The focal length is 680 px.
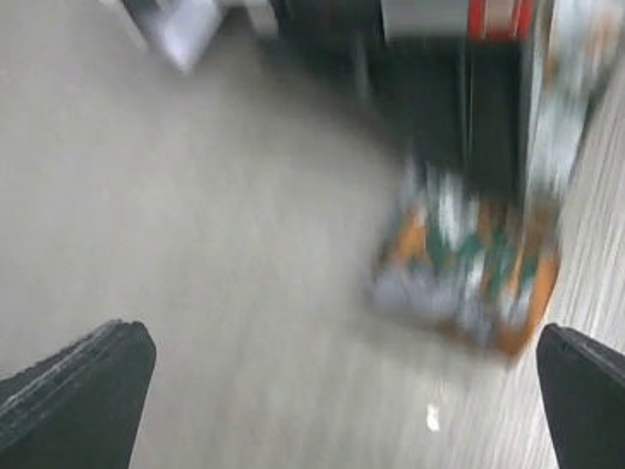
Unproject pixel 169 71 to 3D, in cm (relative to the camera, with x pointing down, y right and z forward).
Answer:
(-7.3, -6.3, 30.8)

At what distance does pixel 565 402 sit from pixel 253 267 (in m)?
0.175

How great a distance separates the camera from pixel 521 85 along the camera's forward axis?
0.229 m

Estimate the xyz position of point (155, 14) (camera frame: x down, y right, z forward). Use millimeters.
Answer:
(-88, -62, 276)

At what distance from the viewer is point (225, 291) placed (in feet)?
0.934

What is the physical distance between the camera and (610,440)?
0.106 metres

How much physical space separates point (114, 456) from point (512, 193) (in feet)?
0.575

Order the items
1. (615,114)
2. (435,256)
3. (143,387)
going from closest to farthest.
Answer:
(143,387), (435,256), (615,114)

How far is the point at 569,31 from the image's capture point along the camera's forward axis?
286 mm

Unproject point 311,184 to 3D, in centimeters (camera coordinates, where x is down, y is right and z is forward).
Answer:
(-2.1, 0.0, 29.0)

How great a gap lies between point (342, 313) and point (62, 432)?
0.178m

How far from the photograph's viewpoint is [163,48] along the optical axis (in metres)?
0.286

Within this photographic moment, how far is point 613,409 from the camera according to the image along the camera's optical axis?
105 mm

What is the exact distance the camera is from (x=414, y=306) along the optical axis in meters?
0.241

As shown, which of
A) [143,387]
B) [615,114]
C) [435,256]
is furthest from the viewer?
[615,114]

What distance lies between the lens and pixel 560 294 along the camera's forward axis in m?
0.269

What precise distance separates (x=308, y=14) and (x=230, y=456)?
171mm

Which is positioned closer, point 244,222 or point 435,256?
point 435,256

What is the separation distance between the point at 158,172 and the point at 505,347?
16.3cm

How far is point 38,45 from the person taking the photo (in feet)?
1.040

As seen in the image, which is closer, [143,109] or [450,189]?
[450,189]
